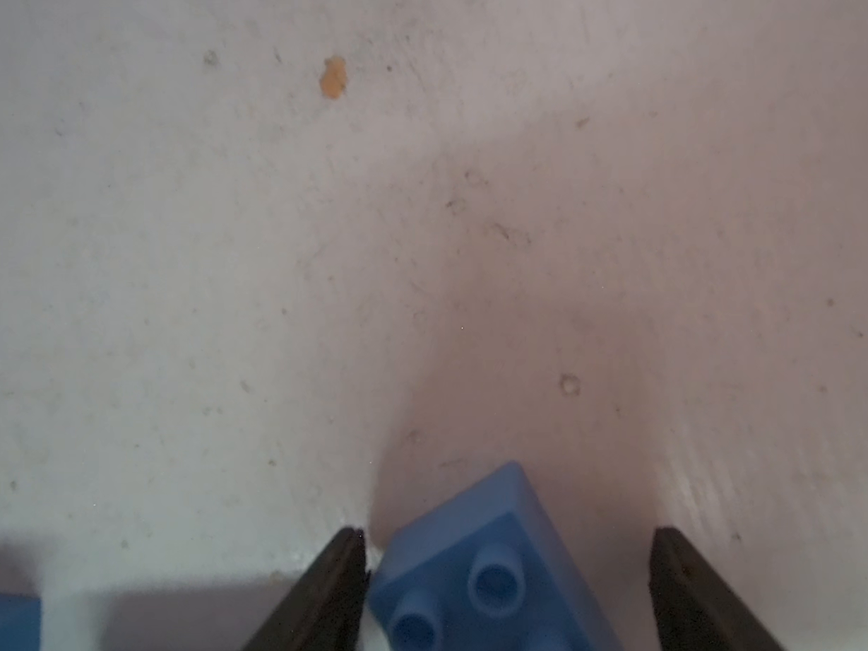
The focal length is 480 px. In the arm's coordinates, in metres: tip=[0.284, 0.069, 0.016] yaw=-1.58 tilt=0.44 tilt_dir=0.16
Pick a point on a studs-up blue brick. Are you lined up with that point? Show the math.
Studs-up blue brick: pixel (488, 555)
Spot straight below the gripper: (496, 555)
Offset right in the image ~ 0.000 m
Offset up in the image ~ 0.009 m
Image right, in the arm's axes = (cos(yaw), sin(yaw)) = (cos(-1.58), sin(-1.58)) = (-0.009, -1.000)
Image up, in the arm's axes = (-sin(yaw), cos(yaw)) = (1.000, -0.009)
Move = offset right * image right + offset up * image up = 0.000 * (-0.009, -1.000) + 0.009 * (1.000, -0.009) = (0.009, 0.000) m
Goal = tip + move = (0.284, 0.069) + (0.009, 0.000) = (0.293, 0.069) m
Length of the move = sqrt(0.009**2 + 0.000**2) = 0.009 m
Lined up (within 0.02 m)? 0.009 < 0.02, so yes
